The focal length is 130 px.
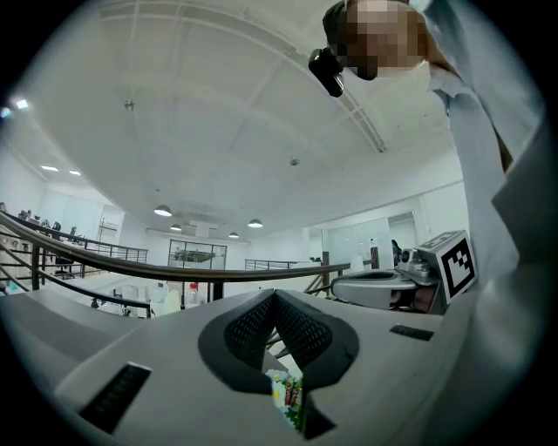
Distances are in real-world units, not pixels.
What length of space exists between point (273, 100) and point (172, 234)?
21.990ft

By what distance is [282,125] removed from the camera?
2252 mm

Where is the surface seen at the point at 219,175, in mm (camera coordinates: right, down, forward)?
(-1824, -1444, 3679)

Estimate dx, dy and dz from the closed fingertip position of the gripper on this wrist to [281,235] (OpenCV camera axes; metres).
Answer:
(0.071, 0.479, 5.281)

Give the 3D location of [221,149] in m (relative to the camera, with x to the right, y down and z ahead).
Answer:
(-1.384, -1.778, 2.791)

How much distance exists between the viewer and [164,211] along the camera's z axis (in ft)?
9.514

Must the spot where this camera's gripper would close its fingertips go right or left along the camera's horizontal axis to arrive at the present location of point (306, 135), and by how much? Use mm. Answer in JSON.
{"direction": "right", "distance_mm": 567}

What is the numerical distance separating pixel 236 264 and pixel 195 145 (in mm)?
5144

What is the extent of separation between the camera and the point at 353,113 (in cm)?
168.6

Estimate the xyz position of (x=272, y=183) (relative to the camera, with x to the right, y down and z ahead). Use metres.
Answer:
(-0.221, -1.285, 4.166)

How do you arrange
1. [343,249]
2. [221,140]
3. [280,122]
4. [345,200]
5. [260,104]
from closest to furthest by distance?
[260,104] < [280,122] < [221,140] < [345,200] < [343,249]

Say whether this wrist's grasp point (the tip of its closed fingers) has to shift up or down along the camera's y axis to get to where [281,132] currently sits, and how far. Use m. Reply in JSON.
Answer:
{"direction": "up", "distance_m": 1.918}

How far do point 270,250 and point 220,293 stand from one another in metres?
5.091

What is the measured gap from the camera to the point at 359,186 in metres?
2.898

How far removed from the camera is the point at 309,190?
13.406 ft

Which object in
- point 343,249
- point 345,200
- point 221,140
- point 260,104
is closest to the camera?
point 260,104

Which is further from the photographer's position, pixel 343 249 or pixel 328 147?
pixel 343 249

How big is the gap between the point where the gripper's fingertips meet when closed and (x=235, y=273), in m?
0.758

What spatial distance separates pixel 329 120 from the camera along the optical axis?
204.7 cm

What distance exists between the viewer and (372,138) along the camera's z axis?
2099 mm

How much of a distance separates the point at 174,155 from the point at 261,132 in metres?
2.339

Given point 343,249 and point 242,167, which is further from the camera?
point 343,249

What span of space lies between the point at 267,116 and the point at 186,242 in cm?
624.6

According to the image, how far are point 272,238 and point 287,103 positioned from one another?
4.849 metres

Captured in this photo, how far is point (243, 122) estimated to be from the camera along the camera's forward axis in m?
2.158

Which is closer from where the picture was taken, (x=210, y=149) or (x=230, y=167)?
(x=210, y=149)

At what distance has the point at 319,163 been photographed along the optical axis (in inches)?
128.23
